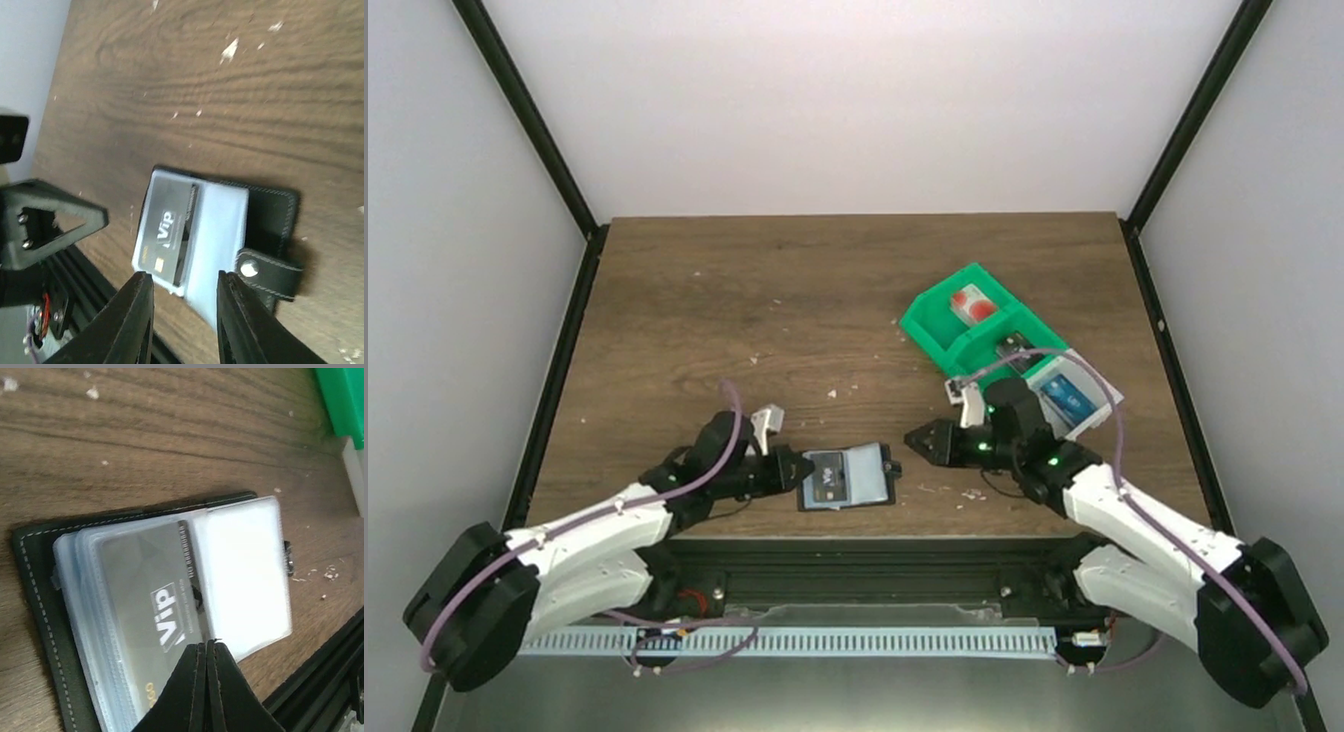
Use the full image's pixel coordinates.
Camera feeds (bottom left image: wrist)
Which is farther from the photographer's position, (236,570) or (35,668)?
(236,570)

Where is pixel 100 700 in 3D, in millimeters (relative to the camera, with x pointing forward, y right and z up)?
(119, -32, -60)

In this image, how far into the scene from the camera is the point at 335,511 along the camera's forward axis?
32.3 centimetres

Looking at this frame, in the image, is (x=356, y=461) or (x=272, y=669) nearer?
(x=272, y=669)

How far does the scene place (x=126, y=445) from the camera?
14.5cm

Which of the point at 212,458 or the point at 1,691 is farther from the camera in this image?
the point at 212,458

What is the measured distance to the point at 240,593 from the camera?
0.575 ft

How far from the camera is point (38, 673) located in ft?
0.379

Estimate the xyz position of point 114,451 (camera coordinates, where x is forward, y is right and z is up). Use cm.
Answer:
(14.1, -3.1, 4.6)

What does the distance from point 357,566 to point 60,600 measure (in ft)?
1.238

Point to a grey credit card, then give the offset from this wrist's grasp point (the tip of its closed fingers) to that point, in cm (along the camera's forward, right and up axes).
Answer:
[144,588], offset (3.8, -2.4, 1.9)

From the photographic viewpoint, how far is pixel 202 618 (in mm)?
159

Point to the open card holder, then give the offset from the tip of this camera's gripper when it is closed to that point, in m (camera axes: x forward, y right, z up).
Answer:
[35,588], offset (0.017, -0.061, 0.022)

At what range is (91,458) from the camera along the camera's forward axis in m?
0.133

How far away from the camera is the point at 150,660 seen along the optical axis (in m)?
0.133

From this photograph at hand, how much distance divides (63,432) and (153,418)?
50 mm

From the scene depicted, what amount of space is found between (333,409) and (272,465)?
0.447 feet

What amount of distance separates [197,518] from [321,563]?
191mm

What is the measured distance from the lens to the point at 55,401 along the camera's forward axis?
124 mm
